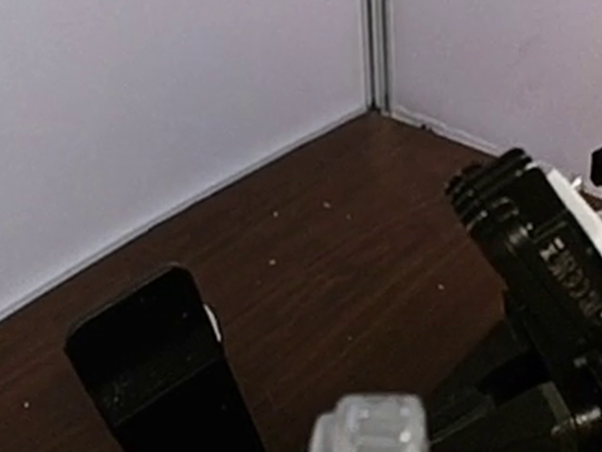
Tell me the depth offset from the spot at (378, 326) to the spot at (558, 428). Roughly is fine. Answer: Around -37 cm
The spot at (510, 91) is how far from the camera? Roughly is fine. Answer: Around 78 cm
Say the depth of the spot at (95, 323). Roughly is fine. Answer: Around 27 cm
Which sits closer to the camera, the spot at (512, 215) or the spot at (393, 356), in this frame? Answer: The spot at (512, 215)
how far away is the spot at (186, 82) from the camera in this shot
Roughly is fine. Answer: Around 72 cm
